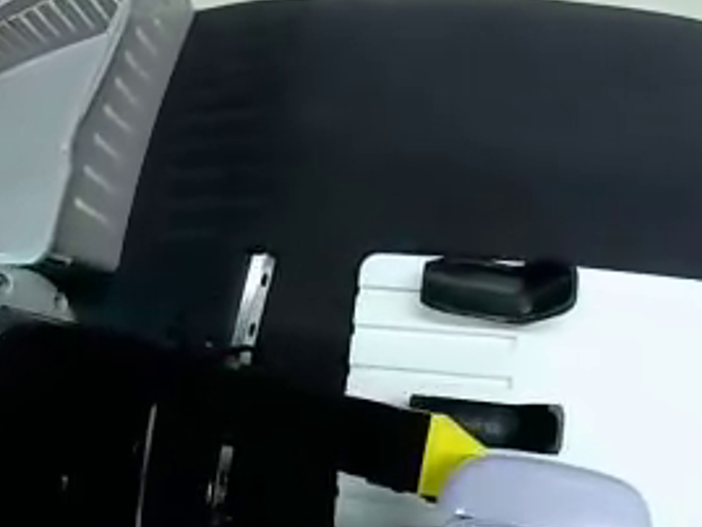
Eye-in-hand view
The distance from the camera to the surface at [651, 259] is 24.6 cm.
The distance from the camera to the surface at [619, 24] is 29.6 cm.
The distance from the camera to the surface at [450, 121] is 29.9 cm.
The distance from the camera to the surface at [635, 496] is 9.7 cm.
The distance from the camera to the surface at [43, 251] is 25.9 cm.
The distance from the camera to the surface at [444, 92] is 30.6 cm.
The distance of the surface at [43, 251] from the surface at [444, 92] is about 23.4 cm.
